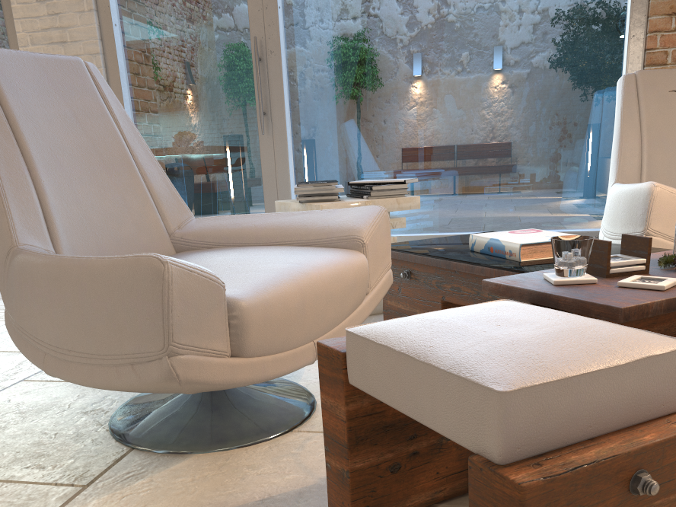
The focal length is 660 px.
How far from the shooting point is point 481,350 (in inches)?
34.9

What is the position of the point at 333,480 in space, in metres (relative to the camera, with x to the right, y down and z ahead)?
(-0.01, 0.43, 1.21)

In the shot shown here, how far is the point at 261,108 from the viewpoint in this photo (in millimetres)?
3987

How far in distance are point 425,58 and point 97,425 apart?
9.25 feet

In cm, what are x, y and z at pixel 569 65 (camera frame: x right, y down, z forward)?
(122, -96, 372)

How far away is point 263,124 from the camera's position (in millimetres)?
4003

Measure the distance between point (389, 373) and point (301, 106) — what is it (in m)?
3.25

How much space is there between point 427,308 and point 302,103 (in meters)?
2.03

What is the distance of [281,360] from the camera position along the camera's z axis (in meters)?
1.53

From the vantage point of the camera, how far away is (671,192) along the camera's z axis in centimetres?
245

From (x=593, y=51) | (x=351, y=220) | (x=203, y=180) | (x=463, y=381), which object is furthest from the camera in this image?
(x=203, y=180)

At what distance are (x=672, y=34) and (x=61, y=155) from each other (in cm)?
300

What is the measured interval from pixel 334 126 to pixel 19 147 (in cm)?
242

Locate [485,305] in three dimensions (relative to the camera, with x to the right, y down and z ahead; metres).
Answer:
(0.26, 0.09, 1.15)

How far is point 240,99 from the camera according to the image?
163 inches

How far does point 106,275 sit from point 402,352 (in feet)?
2.04

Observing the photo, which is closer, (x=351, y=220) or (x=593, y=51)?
(x=351, y=220)

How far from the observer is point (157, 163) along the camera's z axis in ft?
7.16

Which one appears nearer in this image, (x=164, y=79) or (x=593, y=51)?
(x=593, y=51)

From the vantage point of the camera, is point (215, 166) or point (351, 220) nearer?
point (351, 220)

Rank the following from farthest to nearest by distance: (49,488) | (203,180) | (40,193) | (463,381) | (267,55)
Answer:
(203,180) → (267,55) → (40,193) → (49,488) → (463,381)

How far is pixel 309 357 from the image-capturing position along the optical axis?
5.37ft

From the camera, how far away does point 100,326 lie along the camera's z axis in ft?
4.22
